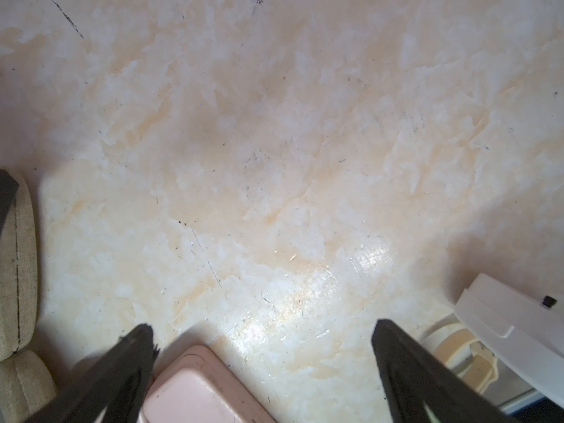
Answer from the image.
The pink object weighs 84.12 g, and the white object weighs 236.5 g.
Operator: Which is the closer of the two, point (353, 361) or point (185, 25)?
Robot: point (185, 25)
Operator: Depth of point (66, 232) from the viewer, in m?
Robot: about 0.209 metres
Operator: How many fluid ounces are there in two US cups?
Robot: 16 fluid ounces
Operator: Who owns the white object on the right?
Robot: The photo can't tell me that.
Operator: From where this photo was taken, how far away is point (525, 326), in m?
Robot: about 0.158 metres
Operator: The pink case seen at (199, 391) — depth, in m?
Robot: about 0.199 metres
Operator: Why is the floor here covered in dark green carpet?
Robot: It isn't carpeted; the floor is a shiny, pale marble-patterned surface.
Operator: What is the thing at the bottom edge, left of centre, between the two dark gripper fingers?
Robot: A pink case-like object with rounded corners
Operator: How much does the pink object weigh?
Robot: 84.12 g
